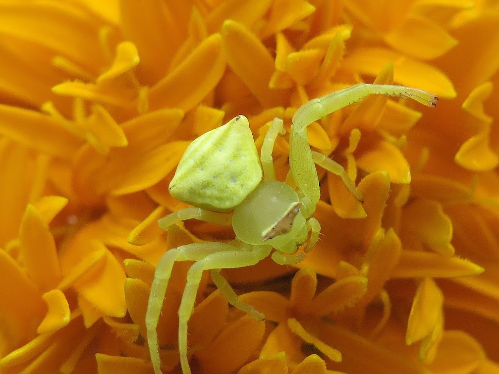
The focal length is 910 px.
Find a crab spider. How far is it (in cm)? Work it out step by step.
Location: (248, 205)
Opposite edges: (147, 343), (360, 83)
Size in pixels = √((360 - 147)² + (343 - 83)²) = 336 px
Physical size ≈ 1.6 cm
Depth = focal length · physical size / size in pixels = 910 · 1.6 / 336 = 4.3 cm
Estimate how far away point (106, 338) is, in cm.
4.4
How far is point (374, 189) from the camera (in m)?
0.042
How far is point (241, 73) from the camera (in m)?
0.044
